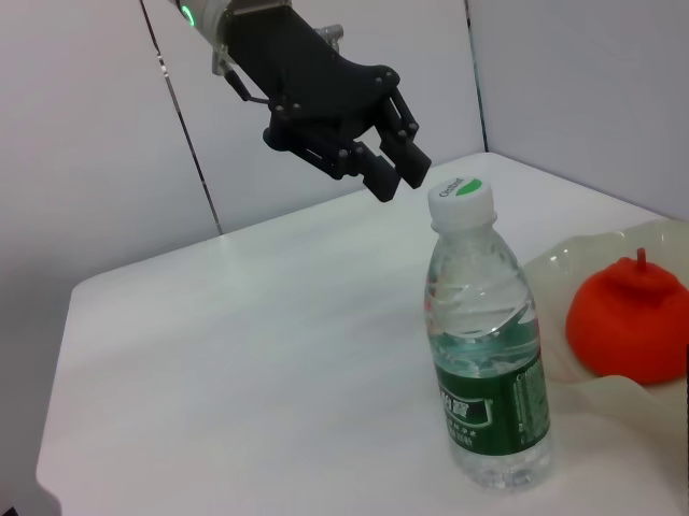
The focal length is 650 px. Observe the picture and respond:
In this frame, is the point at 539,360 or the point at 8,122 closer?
the point at 539,360

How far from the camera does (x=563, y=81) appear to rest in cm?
72.0

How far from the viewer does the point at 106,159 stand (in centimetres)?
80.1

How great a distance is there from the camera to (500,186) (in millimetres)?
808

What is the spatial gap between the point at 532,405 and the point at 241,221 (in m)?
0.60

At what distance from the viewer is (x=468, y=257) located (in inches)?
13.41

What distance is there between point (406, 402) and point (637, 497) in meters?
0.16

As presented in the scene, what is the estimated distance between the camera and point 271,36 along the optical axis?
1.243ft

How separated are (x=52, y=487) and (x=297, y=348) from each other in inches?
8.32

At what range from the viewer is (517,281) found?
13.53 inches

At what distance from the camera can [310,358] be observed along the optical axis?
55.1 cm

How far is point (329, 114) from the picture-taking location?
15.00 inches

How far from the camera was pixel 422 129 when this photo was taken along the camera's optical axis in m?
0.91

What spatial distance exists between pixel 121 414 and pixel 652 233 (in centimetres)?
44.5

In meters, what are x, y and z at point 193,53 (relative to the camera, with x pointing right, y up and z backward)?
(-0.190, 0.248, -0.789)

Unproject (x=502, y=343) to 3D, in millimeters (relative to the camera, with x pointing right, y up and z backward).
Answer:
(78, -44, -340)

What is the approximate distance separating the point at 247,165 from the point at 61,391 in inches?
15.08

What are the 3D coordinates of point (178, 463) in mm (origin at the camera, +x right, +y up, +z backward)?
(-123, -145, -465)

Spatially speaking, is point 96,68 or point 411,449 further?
point 96,68

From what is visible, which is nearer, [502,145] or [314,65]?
[314,65]

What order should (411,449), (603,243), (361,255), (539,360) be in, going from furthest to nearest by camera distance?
(361,255) → (603,243) → (411,449) → (539,360)

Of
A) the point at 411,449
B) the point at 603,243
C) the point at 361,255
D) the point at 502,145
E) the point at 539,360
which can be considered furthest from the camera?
the point at 502,145

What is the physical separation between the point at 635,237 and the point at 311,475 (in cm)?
30.1
